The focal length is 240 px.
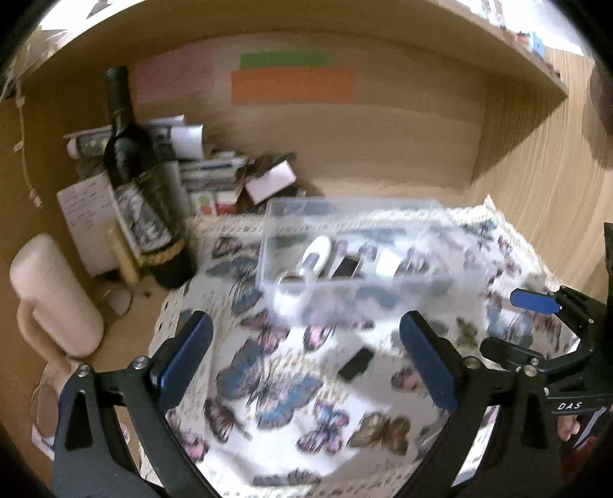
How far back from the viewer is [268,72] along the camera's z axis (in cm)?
28.7

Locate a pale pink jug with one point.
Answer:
(53, 295)

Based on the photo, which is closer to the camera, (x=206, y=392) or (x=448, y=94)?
(x=206, y=392)

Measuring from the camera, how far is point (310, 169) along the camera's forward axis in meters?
0.407

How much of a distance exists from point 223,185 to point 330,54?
0.266m

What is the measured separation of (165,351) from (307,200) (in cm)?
26.8

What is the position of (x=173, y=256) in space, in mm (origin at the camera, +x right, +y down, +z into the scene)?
(-165, 11, 258)

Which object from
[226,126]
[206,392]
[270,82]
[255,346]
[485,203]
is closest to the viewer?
[206,392]

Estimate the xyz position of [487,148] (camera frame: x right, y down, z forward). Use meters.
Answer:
(0.401, -0.221, 0.373)

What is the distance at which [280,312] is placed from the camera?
0.216m

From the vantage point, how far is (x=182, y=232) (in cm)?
27.6

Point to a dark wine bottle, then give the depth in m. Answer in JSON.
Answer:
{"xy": [141, 184], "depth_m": 0.193}

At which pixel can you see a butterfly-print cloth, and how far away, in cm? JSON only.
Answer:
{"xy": [276, 387], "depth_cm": 19.0}

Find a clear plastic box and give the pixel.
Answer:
(360, 245)

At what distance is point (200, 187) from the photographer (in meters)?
0.276

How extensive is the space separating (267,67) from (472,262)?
1.314 ft

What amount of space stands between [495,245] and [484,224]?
0.057 meters

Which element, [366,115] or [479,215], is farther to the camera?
[479,215]

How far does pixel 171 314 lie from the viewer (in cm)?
24.8

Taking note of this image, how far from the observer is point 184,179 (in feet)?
0.852

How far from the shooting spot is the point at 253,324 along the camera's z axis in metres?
0.242
